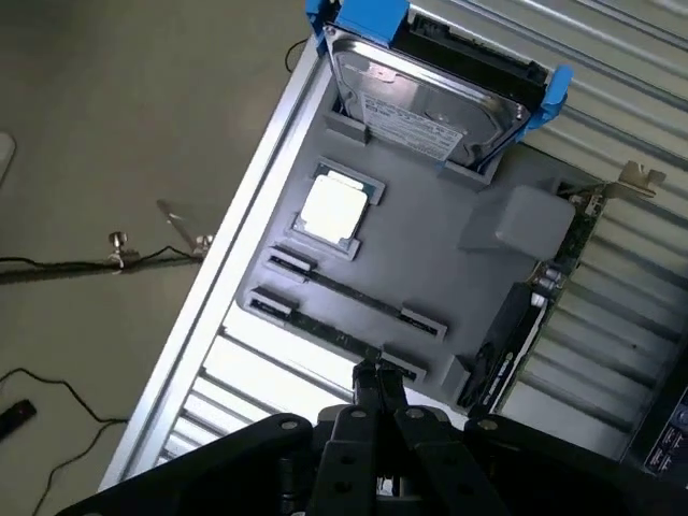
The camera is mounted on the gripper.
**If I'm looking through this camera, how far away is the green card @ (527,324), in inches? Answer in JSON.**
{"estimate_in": 9.9}

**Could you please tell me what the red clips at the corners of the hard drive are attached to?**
The clips are blue, not red; they're on the hard drive.

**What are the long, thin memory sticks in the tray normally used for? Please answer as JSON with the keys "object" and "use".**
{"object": "memory stick", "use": "temporarily storing data while a computer is running"}

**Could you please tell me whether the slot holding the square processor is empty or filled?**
It is filled, with the processor sitting in it.

